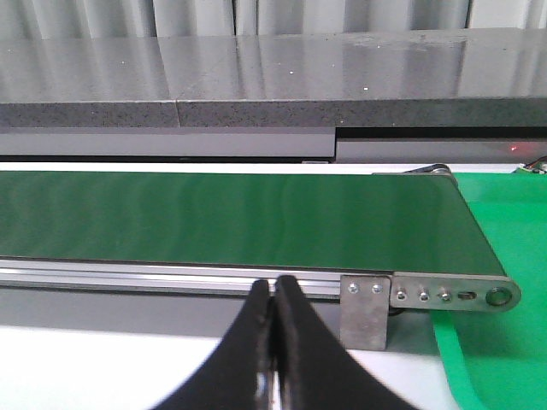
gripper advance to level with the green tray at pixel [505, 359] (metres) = 0.145
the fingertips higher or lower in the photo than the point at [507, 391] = higher
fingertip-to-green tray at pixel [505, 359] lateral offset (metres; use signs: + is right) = 0.163
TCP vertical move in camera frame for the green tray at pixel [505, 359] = down
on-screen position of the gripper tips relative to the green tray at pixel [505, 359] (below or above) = above
